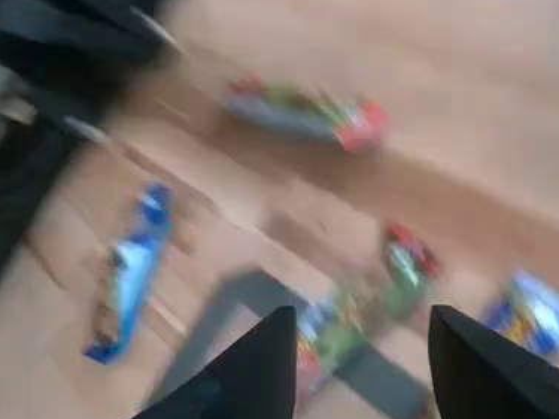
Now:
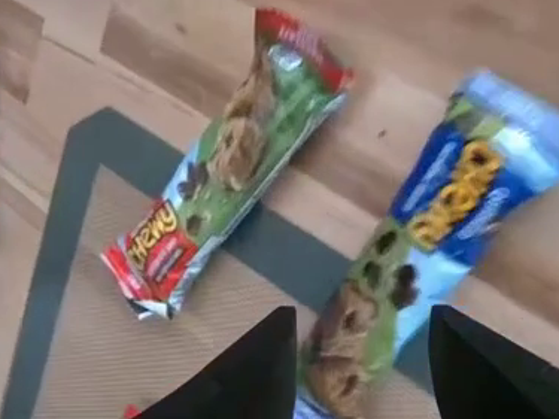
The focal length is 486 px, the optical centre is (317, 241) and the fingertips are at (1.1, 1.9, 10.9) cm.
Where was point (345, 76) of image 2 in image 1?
[436, 266]
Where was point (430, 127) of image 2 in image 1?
[486, 300]
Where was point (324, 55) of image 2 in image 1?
[425, 253]
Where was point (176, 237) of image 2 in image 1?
[308, 361]
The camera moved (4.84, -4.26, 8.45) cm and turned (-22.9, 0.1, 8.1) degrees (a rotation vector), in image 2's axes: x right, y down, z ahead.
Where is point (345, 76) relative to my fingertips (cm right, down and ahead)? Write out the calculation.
In image 1: (436, 266)
Lens distortion: small
Corrected for the turn = (436, 266) rotated by (22.9, -0.1, -8.1) degrees = (431, 46)
Disparity in x = 431 - 345 = 86 px
Pixels from centre = 431 - 317 = 114 px
Depth = (focal length · move right - pixels from centre · move ahead) / disparity = (486 · 4.84 - 114 · 8.45) / 86 = (2352.24 - 963.3) / 86 = 1388.94 / 86 = 16.2 cm
Right of the camera = (x - centre x) · depth / focal length = (345 - 317) · 16.2 / 486 = 0.9 cm
Down from the camera = (y - centre y) · depth / focal length = (76 - 241) · 16.2 / 486 = -5.5 cm
Offset = (right, down, depth) - fingertips = (0.9, -5.5, 16.2) - (1.1, 1.9, 10.9) = (-0.2, -7.4, 5.3) cm
Between the fingers? no
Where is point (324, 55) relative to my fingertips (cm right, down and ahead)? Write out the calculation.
In image 1: (425, 253)
Lens distortion: small
Corrected for the turn = (425, 253) rotated by (22.9, -0.1, -8.1) degrees = (419, 33)
Disparity in x = 419 - 324 = 95 px
Pixels from centre = 419 - 317 = 102 px
Depth = (focal length · move right - pixels from centre · move ahead) / disparity = (486 · 4.84 - 102 · 8.45) / 95 = (2352.24 - 861.9) / 95 = 1490.34 / 95 = 15.7 cm
Right of the camera = (x - centre x) · depth / focal length = (324 - 317) · 15.7 / 486 = 0.2 cm
Down from the camera = (y - centre y) · depth / focal length = (55 - 241) · 15.7 / 486 = -6.0 cm
Offset = (right, down, depth) - fingertips = (0.2, -6.0, 15.7) - (1.1, 1.9, 10.9) = (-0.9, -7.9, 4.8) cm
Between the fingers? no
